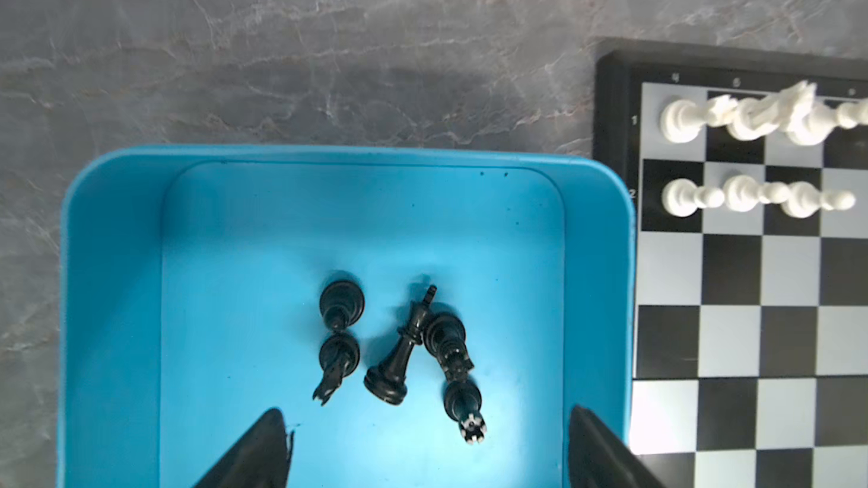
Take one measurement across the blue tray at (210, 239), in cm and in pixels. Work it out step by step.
True span ≈ 18.1 cm
Edges: (62, 346), (631, 352)
Apparent span = √((631 - 62)² + (352 - 346)²) = 569 px
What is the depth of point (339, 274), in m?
0.182
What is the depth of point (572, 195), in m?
0.182
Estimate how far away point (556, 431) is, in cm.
19.3
